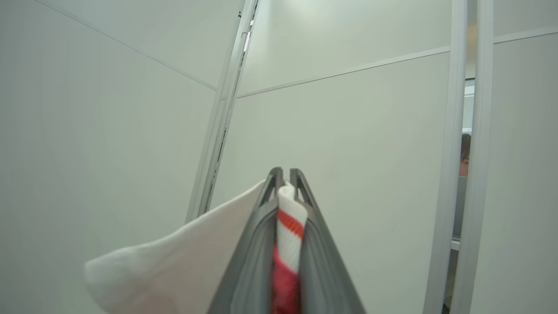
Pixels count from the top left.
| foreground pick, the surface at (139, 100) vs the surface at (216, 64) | the surface at (139, 100) |
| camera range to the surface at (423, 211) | 39.2 centimeters |
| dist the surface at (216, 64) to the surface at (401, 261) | 77.5 centimeters |
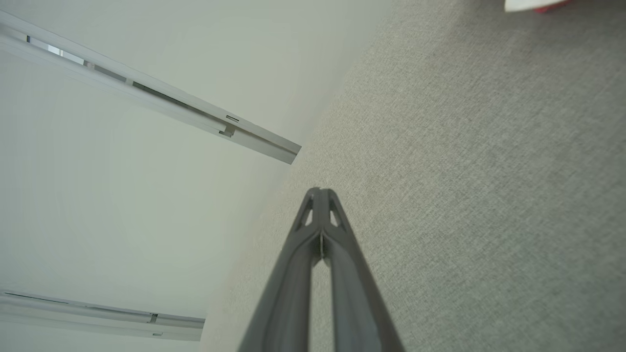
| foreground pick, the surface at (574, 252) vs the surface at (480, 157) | the surface at (574, 252) |
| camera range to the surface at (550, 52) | 13.1 centimeters |
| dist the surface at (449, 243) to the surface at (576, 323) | 6.3 centimeters |
